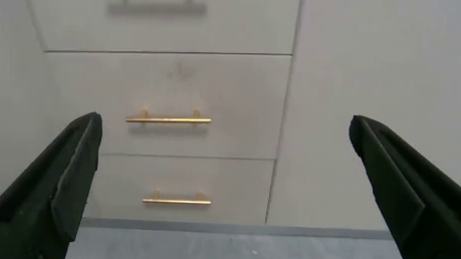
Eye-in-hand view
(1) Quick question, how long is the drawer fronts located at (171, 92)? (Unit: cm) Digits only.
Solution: 34.8
